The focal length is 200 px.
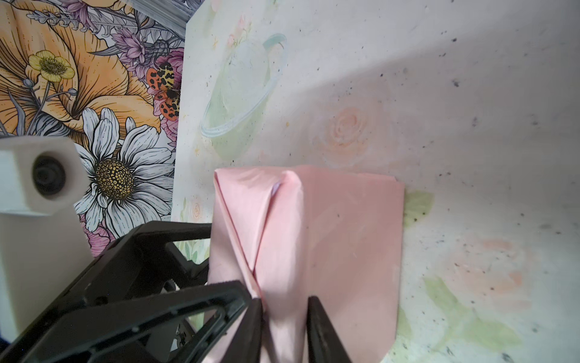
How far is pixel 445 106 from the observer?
6.02 inches

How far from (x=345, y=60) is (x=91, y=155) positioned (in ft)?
2.055

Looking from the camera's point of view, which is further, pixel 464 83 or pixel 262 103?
pixel 262 103

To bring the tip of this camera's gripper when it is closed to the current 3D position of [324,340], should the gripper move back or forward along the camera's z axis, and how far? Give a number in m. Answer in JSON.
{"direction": "back", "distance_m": 0.028}

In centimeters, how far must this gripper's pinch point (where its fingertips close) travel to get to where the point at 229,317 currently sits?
3.0

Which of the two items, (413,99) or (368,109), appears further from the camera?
(368,109)

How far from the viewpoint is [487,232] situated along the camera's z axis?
13.4 centimetres

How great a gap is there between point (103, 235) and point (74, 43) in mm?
438

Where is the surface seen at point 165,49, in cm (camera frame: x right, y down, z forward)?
(-34.9, -39.4, 59.8)

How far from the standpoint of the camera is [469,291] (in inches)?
5.49

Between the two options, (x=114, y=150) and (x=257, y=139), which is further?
(x=114, y=150)

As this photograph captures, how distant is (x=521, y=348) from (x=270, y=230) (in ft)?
0.552

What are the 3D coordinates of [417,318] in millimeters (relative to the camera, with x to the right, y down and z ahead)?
(105, 93, 160)

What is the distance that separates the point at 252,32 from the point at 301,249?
376 millimetres

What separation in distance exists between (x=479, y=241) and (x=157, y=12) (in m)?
0.816

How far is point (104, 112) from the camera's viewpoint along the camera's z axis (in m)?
0.519

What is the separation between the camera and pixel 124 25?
529mm

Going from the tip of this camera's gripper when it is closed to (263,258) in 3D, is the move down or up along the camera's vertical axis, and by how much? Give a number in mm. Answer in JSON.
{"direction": "up", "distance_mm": 21}

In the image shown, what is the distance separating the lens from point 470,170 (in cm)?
14.2

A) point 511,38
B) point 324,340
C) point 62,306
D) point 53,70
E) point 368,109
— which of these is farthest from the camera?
point 53,70

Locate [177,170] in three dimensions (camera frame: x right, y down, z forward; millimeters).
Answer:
(-302, -58, 572)

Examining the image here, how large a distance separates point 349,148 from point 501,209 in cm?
11.8

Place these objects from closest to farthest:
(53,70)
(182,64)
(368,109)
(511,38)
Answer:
(511,38), (368,109), (53,70), (182,64)

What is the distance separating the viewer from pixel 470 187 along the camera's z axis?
5.56 inches

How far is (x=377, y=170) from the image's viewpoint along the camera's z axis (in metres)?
0.186

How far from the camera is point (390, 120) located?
18.0cm

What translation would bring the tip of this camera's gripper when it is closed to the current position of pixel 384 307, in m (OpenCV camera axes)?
(0.076, 0.030, 0.058)
